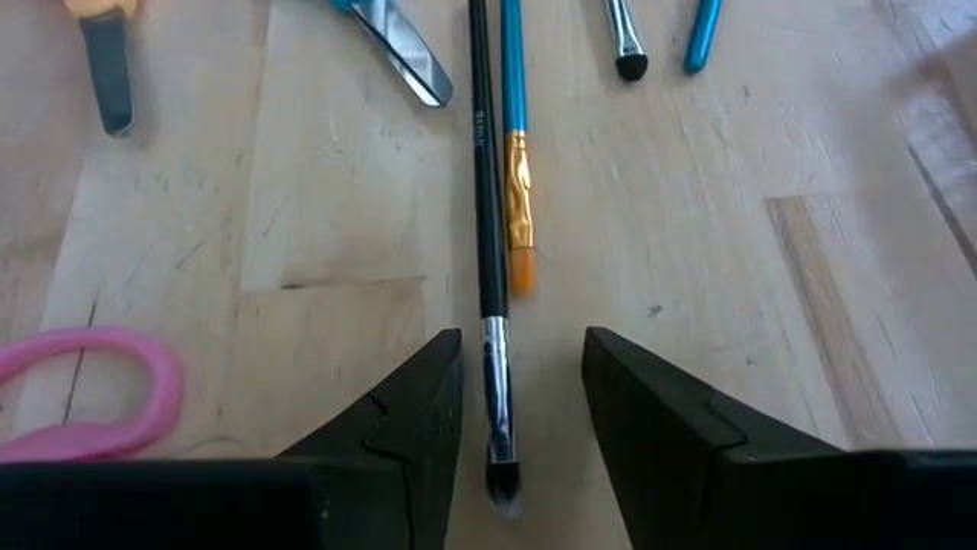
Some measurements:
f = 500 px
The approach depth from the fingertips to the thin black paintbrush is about 24 mm.
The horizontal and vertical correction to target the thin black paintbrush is 9 mm to the left and 30 mm up.
